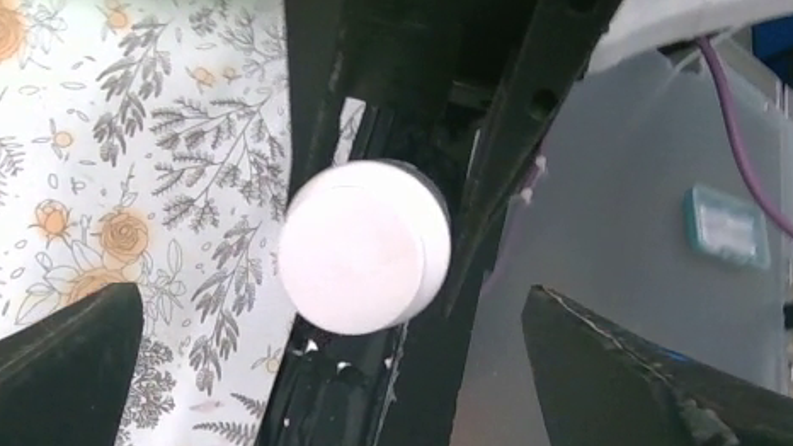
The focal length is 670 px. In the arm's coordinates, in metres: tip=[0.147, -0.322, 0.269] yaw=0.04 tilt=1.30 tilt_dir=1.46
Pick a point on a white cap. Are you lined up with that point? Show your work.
White cap: pixel (365, 239)
Spot straight below the gripper: (106, 406)
Error right in the image ≈ 0.014 m
Error up in the image ≈ 0.020 m
Image right, in the arm's axes = (cos(yaw), sin(yaw)) = (cos(0.04), sin(0.04)) = (0.999, 0.040)
Image up, in the arm's axes = (-sin(yaw), cos(yaw)) = (-0.040, 0.999)
Move = error right × image right + error up × image up = 0.014 × (0.999, 0.040) + 0.020 × (-0.040, 0.999) = (0.013, 0.021) m
Goal = tip + move = (0.147, -0.322) + (0.013, 0.021) = (0.160, -0.301) m
Distance to move = √(0.013² + 0.021²) = 0.025 m
Lined up (within 0.02 m)? 0.025 ≥ 0.02, so no
